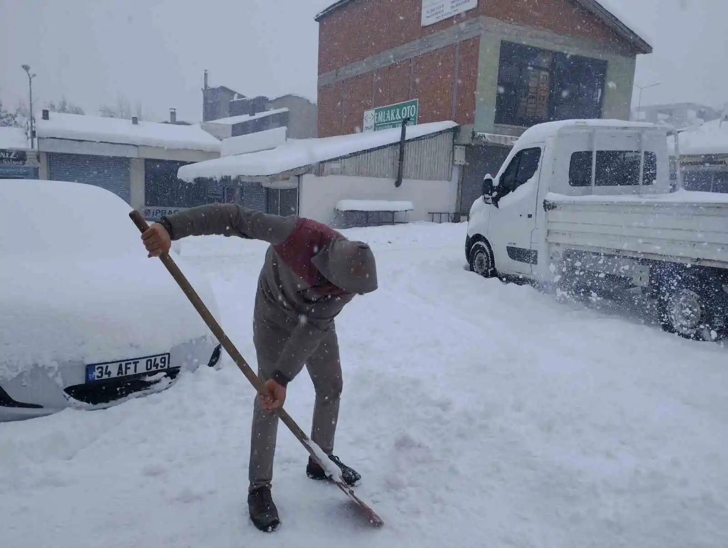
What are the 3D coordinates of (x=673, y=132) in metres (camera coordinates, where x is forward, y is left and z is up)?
(7.36, -4.25, 1.94)

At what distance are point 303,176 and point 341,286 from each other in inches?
536

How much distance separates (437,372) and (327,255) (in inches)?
95.8

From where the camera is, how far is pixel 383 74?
855 inches

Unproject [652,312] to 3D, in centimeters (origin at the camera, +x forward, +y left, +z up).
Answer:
(644, -347, -46)

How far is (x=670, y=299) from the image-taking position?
221 inches

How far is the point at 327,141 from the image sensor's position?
2077cm

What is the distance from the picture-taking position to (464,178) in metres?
18.5

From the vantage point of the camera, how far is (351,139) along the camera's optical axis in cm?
1862

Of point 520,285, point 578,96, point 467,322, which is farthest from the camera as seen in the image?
point 578,96

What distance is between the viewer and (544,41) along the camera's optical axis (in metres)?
18.4

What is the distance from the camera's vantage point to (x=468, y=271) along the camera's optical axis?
8531 mm

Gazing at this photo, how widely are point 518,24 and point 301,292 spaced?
18.2 m

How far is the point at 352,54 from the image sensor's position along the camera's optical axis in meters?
23.5

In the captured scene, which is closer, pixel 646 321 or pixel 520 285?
pixel 646 321

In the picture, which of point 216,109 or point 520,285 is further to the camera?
point 216,109

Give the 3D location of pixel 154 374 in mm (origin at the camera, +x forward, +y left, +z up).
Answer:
(3469, 1359, -649)

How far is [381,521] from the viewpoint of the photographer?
2.64 m

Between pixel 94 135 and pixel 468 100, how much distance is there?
1562cm

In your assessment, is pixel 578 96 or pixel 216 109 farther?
pixel 216 109

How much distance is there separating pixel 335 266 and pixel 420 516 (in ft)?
4.58

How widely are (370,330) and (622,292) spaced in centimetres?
338

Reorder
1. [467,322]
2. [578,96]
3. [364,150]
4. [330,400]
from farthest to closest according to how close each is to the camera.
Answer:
[578,96] > [364,150] > [467,322] > [330,400]
